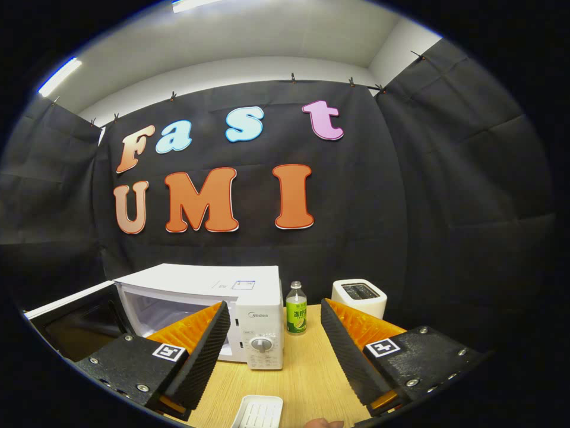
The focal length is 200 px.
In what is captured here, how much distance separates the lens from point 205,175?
0.822 meters

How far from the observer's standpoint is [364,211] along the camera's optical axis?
0.822m

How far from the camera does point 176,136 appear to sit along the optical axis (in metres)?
0.843

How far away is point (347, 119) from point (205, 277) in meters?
1.052

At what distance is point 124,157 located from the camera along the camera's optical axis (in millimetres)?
811

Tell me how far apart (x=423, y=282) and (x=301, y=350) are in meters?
0.659

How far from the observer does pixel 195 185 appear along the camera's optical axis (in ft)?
2.672

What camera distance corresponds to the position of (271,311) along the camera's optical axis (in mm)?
290

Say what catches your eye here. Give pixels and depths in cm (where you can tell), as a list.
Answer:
- small white tray [257,411]
- green bottle [296,314]: 48.5 cm
- white toaster [358,295]: 45.2 cm
- white microwave [198,291]: 32.7 cm

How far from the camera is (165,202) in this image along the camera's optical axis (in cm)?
80.7

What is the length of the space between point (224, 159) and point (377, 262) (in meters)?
0.906

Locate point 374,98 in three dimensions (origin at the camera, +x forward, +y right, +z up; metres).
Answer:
(0.959, 0.620, 0.877)

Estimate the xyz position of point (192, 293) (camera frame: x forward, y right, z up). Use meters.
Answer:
(0.313, -0.181, -0.178)

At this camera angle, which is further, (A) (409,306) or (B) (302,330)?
(A) (409,306)

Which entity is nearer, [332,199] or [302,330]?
[302,330]

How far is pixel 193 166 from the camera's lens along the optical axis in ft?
2.705

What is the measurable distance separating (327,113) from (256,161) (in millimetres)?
505
